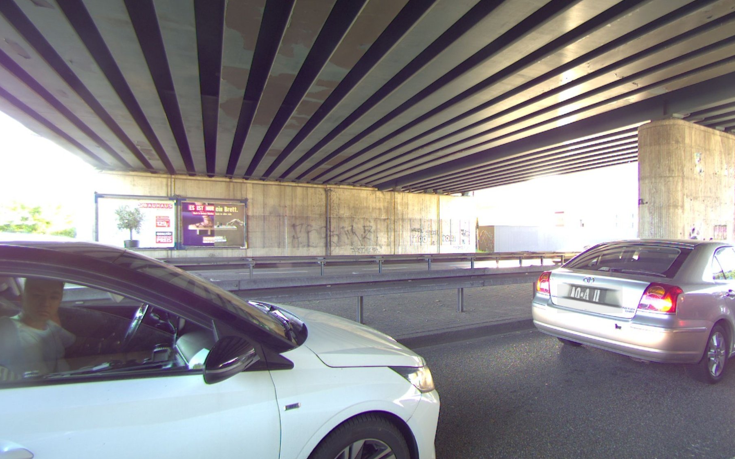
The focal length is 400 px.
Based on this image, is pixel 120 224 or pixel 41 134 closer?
pixel 41 134

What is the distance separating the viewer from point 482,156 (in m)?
21.2

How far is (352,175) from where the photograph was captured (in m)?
26.5

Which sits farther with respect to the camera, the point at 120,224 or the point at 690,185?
the point at 120,224

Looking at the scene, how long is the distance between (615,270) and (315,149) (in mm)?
15472

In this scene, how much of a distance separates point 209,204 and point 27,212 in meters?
32.4

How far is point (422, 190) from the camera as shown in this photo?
105ft

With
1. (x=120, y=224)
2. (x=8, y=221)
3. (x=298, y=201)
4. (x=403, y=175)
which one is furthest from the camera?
(x=8, y=221)

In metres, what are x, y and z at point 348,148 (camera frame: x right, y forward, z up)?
(-0.84, 17.88, 3.47)

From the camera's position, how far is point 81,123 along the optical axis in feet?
52.4

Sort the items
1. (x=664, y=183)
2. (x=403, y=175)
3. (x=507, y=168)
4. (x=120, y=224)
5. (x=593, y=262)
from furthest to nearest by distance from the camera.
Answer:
(x=403, y=175)
(x=507, y=168)
(x=120, y=224)
(x=664, y=183)
(x=593, y=262)

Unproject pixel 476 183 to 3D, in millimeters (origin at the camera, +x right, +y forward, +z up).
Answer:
(8520, 31484, 3502)

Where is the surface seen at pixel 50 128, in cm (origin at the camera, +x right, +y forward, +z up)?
(-1144, 1476, 349)

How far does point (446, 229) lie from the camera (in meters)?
32.9

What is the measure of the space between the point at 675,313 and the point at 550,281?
1227mm

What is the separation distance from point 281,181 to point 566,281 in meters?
23.3

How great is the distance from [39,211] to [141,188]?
30.7 metres

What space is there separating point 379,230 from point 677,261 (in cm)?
2561

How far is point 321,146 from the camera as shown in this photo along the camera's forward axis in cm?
1764

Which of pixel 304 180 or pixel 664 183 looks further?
pixel 304 180

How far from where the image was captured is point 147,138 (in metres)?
18.8

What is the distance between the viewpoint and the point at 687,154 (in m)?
12.3

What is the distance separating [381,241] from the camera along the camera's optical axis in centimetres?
2985
